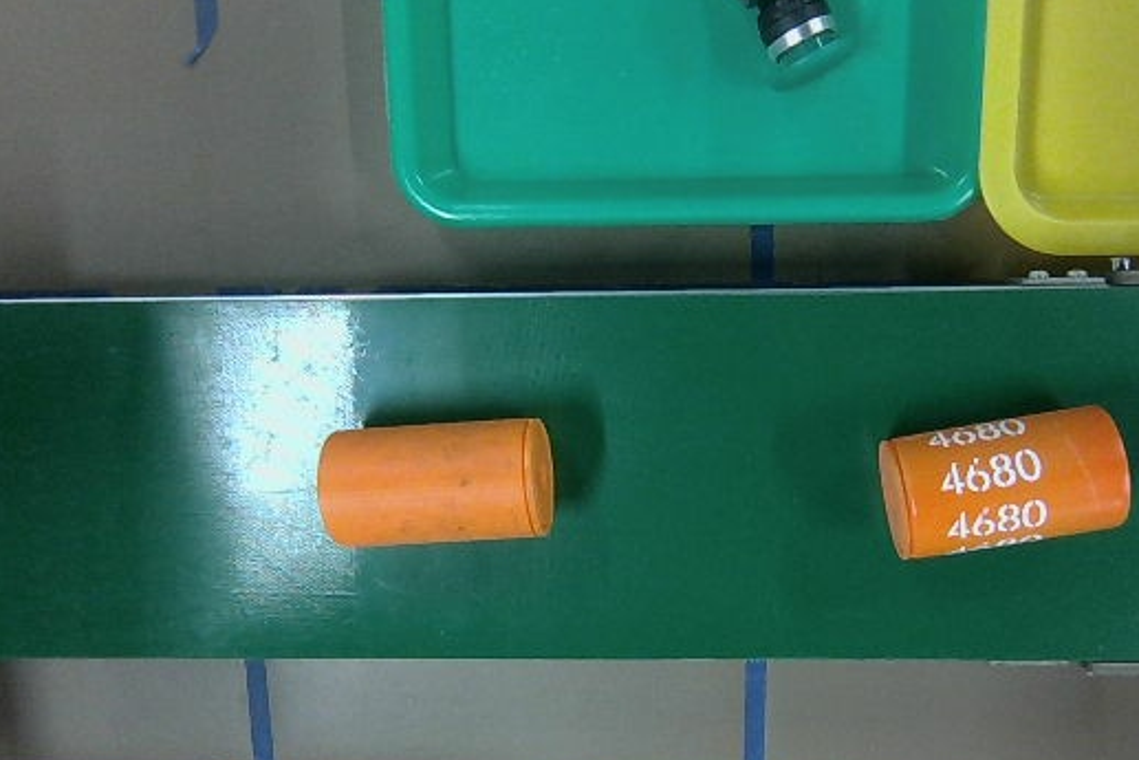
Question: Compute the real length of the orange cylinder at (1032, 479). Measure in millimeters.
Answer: 88

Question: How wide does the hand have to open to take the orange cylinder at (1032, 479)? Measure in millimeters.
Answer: 46

